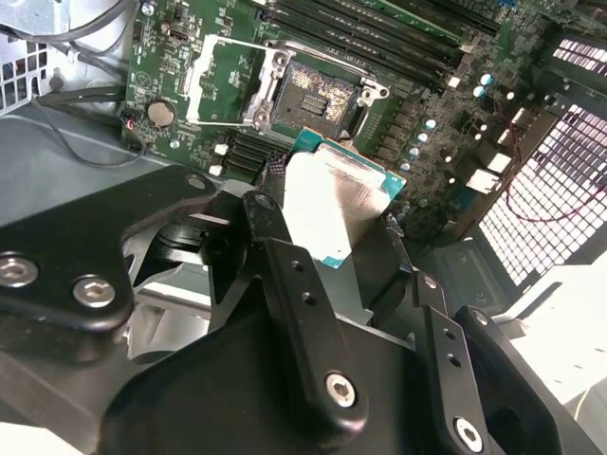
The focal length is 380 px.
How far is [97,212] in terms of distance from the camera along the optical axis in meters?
0.076

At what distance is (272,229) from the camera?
0.331 feet

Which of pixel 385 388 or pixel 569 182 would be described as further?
pixel 569 182

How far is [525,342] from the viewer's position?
0.793 feet

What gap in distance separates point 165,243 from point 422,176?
27.8cm

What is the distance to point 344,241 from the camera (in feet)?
0.498

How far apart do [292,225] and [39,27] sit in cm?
17.8

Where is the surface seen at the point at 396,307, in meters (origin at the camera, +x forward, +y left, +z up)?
(0.114, -0.029, -0.025)

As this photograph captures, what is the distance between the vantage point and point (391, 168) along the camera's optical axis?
330 mm

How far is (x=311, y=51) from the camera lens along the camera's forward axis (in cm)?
27.6

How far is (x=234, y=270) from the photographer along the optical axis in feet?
0.346

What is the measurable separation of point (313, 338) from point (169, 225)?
52mm

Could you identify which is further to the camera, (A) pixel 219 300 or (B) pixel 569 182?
(B) pixel 569 182

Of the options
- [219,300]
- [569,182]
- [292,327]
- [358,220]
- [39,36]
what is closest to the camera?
[292,327]

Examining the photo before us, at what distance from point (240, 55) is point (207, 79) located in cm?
3.2

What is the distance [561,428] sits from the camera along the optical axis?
3.20 inches

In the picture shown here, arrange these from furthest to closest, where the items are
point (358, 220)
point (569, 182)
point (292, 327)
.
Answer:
point (569, 182), point (358, 220), point (292, 327)

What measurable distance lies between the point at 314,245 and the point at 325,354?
0.090 metres

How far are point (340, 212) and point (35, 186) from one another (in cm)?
22.0

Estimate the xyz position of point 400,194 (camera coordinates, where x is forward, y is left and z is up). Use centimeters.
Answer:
(34.5, -9.1, 2.8)

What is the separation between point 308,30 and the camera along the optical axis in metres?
0.268

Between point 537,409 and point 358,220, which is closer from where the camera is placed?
point 537,409

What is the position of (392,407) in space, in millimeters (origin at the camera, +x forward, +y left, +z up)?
(71, -17, -35)
